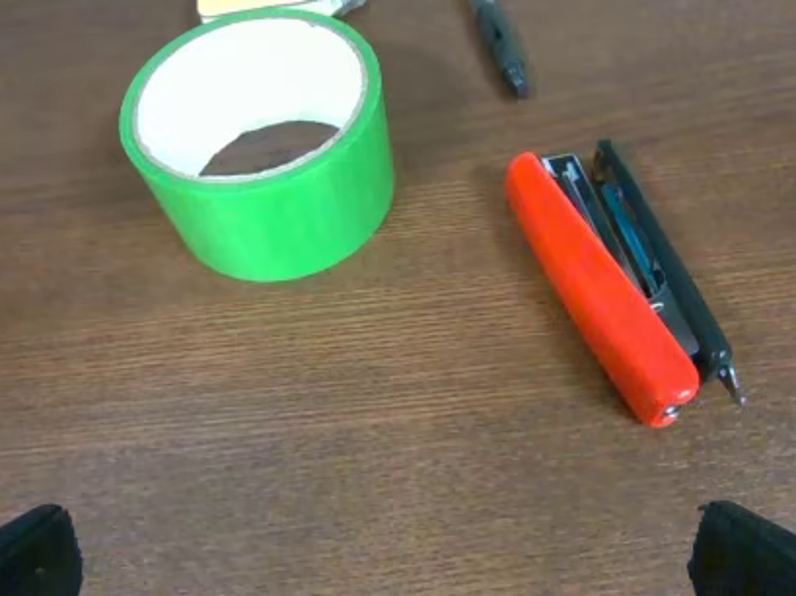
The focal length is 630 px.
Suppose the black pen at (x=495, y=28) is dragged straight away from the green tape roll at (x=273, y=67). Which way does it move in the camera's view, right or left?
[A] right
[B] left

[A] right

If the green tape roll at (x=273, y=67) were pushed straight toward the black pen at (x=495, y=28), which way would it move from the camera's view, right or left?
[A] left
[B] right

[B] right

